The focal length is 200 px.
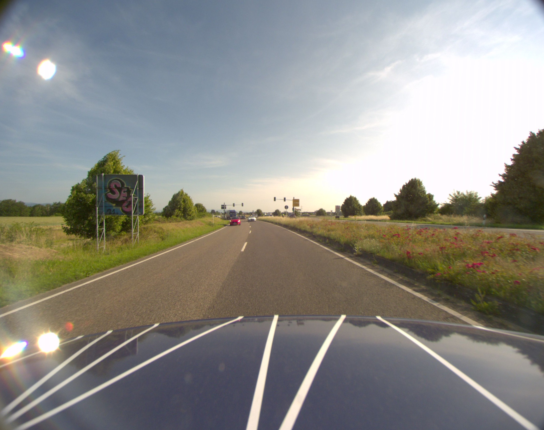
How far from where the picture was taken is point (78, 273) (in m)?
6.17

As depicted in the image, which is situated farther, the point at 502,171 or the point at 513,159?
the point at 502,171

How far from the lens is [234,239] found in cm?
1413

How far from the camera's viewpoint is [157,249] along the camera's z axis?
10.2m

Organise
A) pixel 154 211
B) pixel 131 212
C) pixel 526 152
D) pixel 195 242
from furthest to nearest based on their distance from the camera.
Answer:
pixel 526 152, pixel 154 211, pixel 195 242, pixel 131 212

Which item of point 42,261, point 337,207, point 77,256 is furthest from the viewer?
point 337,207

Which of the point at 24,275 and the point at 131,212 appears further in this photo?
the point at 131,212

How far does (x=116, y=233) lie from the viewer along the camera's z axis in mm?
13609

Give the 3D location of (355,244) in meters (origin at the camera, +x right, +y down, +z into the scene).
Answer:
(3.28, 1.16, 7.69)

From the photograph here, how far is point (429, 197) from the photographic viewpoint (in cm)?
3307

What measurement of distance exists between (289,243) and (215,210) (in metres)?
20.9

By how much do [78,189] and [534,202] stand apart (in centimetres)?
3691

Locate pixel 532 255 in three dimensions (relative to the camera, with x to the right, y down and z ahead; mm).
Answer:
(6016, 937, 4424)

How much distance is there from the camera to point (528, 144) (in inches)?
768

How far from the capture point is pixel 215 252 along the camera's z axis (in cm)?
935

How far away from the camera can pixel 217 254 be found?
29.1ft

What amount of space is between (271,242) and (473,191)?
2013 inches

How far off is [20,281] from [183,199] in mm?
25237

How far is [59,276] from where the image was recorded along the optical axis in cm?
604

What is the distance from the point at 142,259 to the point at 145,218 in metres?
8.47

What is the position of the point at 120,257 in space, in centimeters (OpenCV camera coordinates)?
(-681, 192, 913)

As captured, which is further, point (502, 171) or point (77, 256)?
point (502, 171)

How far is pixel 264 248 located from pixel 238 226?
2172cm
